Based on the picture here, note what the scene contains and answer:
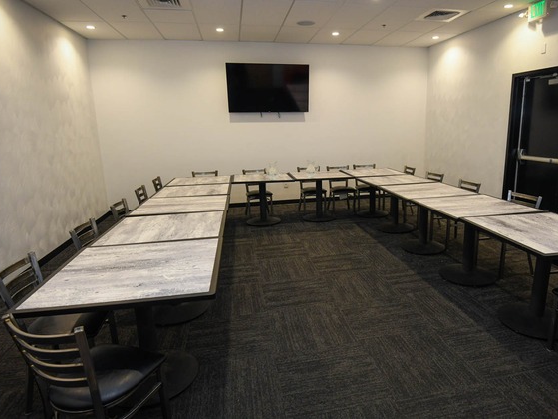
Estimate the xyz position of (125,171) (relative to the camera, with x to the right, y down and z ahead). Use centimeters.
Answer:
(-267, -67, 708)

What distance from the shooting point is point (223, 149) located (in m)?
7.22

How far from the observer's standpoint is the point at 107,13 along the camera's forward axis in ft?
16.7

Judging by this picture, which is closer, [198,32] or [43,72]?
[43,72]

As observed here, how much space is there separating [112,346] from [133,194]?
18.3 ft

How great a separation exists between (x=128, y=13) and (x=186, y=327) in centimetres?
411

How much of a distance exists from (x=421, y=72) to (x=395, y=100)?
2.52 feet

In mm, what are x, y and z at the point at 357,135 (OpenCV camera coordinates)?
(1570, -1475, 7491)

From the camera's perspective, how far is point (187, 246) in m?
2.58

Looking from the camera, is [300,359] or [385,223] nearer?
[300,359]

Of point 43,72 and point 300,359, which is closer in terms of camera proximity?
point 300,359

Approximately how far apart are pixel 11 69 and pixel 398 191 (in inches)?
172

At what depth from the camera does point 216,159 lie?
7244mm

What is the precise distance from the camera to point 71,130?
19.1ft

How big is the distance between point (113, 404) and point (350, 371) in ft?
4.44

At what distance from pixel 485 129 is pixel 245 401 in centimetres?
546

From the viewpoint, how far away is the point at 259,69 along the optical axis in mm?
6830

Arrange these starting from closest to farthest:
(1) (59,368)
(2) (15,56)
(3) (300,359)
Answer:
1. (1) (59,368)
2. (3) (300,359)
3. (2) (15,56)

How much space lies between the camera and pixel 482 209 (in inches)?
128

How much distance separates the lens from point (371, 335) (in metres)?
2.77

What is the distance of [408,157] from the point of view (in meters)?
7.72

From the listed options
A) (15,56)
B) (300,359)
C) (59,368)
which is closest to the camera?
(59,368)

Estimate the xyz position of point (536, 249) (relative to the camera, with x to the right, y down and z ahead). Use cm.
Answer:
(157, 25, 218)
